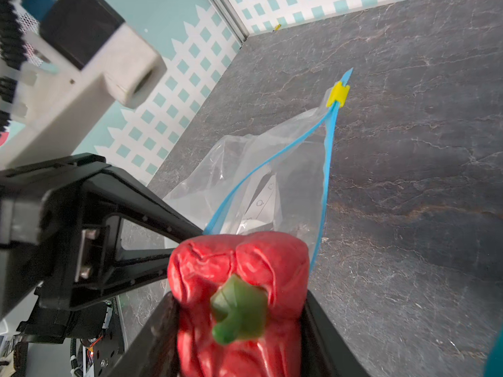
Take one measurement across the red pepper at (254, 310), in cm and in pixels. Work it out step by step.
Actual size: about 4.5 cm
Edges: (180, 310), (302, 310)
Apparent size = 302 - 180 = 122 px
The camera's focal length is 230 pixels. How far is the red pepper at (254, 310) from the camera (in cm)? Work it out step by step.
Distance = focal length * actual size / apparent size = 230 * 4.5 / 122 = 8.5 cm
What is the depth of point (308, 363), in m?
0.075
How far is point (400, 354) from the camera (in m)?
0.188
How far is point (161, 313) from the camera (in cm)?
8.1
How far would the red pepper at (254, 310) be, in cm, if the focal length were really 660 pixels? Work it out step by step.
Distance = focal length * actual size / apparent size = 660 * 4.5 / 122 = 24.3 cm
